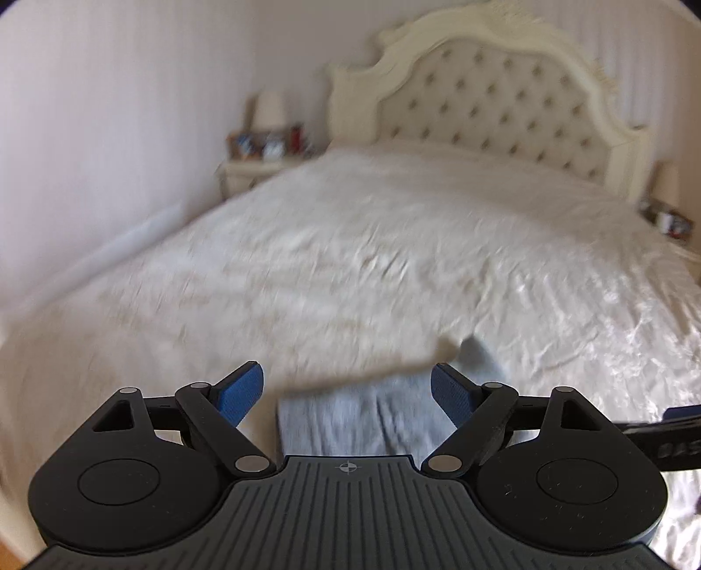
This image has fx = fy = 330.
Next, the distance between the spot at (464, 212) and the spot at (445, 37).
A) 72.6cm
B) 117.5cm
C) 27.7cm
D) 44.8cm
B)
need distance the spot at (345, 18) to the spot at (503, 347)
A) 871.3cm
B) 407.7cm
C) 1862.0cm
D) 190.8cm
D)
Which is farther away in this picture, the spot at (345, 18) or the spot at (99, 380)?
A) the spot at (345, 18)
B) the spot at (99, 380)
A)
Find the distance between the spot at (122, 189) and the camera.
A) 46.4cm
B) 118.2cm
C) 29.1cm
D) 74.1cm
B)
